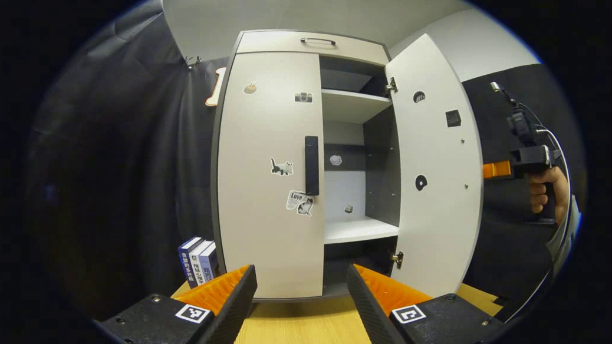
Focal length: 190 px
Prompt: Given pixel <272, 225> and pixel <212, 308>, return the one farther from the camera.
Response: pixel <272, 225>

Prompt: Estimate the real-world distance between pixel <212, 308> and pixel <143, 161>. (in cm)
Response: 76.2 cm

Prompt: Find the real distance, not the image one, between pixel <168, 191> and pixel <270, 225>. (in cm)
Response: 61.1 cm

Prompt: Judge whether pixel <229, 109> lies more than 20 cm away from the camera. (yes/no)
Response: yes

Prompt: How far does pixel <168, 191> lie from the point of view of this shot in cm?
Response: 68.5 cm

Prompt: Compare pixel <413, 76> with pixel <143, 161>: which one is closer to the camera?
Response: pixel <413, 76>

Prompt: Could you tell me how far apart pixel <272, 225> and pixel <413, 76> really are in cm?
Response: 56.1 cm

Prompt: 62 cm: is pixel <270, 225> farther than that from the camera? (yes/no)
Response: no

